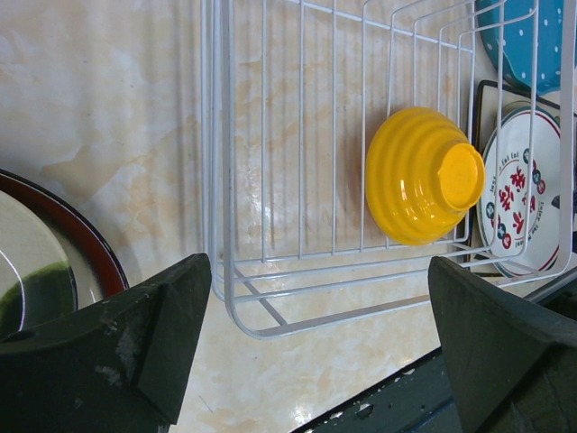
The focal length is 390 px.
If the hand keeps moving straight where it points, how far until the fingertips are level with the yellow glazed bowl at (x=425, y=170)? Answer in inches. approx. 5.8 inches
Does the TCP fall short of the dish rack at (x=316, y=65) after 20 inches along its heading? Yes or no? no
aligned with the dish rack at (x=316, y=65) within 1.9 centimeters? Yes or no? no
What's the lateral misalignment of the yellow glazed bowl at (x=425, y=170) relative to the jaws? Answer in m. right: 0.087 meters
